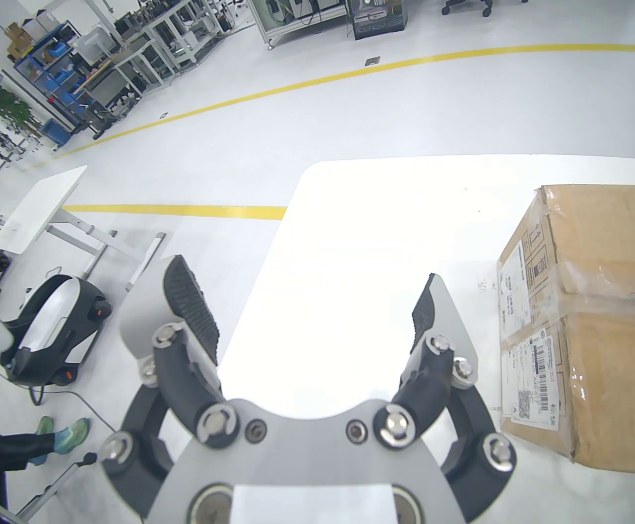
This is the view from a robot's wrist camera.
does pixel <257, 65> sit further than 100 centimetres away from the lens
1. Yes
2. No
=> 1. Yes
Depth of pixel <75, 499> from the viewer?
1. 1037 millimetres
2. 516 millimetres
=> 1. 1037 millimetres
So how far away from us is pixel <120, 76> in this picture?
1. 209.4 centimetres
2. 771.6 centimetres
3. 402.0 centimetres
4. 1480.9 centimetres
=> 3. 402.0 centimetres
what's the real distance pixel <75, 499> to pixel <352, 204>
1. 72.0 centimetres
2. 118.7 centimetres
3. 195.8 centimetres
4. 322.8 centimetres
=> 3. 195.8 centimetres
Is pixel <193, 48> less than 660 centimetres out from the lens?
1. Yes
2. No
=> 1. Yes
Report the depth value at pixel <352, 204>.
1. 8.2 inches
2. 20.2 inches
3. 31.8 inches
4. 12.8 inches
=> 2. 20.2 inches
